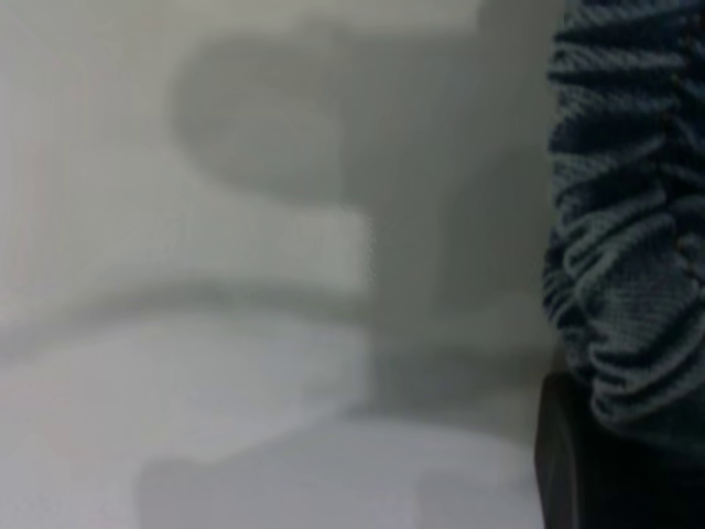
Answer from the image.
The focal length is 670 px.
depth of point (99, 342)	114 mm.
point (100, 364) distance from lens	115 mm.
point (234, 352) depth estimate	117 mm.
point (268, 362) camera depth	118 mm.
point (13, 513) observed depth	113 mm.
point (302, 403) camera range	119 mm.
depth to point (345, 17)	116 mm.
